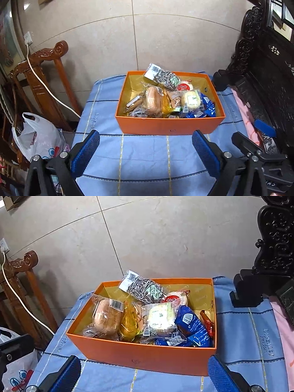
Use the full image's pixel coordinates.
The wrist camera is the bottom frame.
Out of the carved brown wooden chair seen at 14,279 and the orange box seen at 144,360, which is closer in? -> The orange box is nearer.
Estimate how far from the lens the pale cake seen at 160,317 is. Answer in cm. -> 29.2 centimetres, roughly.
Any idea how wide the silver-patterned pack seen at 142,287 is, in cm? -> 6.2 centimetres
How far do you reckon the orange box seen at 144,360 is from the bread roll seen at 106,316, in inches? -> roughly 4.6 inches
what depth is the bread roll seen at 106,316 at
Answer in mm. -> The bread roll seen at 106,316 sits about 317 millimetres away.
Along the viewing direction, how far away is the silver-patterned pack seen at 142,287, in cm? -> Close to 40.9 centimetres.
